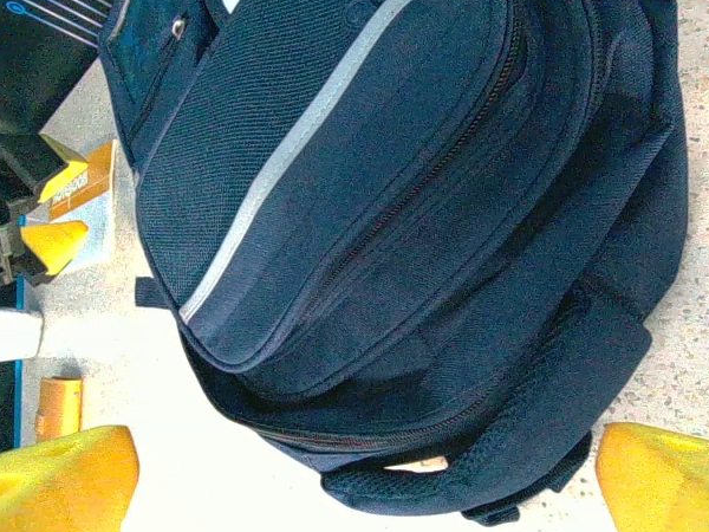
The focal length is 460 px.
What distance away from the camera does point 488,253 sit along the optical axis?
166 millimetres

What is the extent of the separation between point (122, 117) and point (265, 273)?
0.756 ft

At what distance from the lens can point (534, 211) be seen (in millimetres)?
163

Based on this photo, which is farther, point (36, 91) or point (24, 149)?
point (36, 91)

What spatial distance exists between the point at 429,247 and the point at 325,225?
0.05 m

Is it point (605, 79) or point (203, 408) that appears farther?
point (203, 408)

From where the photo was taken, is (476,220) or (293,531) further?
(293,531)

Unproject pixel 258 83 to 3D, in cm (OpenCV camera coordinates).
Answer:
(-4.8, -9.1, 23.3)

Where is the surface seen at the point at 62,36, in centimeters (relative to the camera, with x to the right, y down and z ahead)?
(-36.8, -29.0, 58.7)

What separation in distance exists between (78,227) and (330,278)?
401 millimetres

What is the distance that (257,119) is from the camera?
231 mm

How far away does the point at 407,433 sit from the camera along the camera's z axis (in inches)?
6.87

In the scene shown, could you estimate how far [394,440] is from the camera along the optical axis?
0.18m

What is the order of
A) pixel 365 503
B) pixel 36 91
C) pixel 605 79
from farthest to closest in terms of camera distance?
pixel 36 91 → pixel 365 503 → pixel 605 79

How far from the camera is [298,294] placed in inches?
8.15

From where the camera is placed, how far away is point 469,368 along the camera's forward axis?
0.549 ft

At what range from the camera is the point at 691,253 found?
17.4 centimetres

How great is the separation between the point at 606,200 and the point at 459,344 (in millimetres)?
71

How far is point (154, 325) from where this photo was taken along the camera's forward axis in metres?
0.43

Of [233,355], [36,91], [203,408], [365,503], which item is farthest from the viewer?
[36,91]

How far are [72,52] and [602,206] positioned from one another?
2.285 feet

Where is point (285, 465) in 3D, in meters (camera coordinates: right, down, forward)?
(-0.045, 0.130, 0.299)

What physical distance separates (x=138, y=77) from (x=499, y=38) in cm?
29.3
